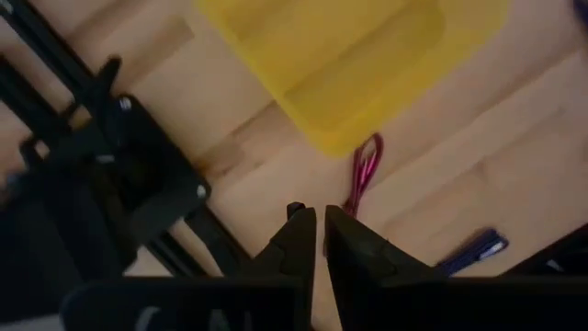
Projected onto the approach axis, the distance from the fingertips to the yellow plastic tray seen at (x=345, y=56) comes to 22.2 centimeters.
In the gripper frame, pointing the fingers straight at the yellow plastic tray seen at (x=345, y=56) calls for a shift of 3.9 centimeters right and 5.9 centimeters up.
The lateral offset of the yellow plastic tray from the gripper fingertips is 3.9 centimeters right.
